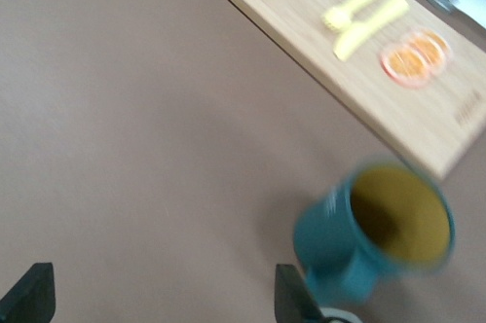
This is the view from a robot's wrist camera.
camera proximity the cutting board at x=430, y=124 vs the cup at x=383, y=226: the cup
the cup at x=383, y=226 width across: 7 cm
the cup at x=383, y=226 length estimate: 12 cm
